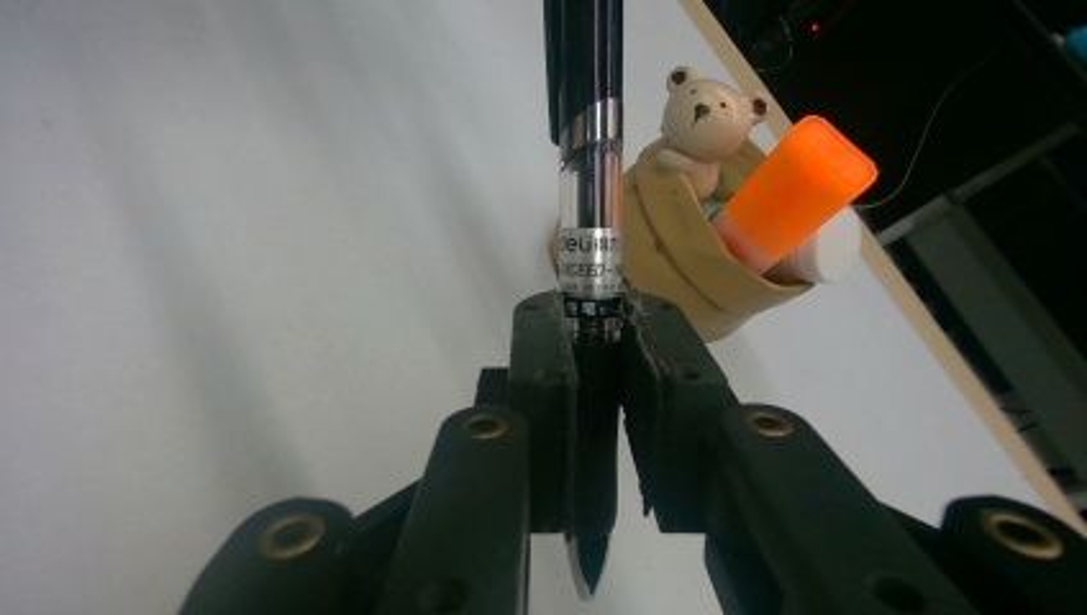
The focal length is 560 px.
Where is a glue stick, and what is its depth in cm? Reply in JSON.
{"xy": [816, 172], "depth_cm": 14.3}
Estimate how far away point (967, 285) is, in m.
1.398
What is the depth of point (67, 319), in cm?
14.8
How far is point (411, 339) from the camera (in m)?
0.195
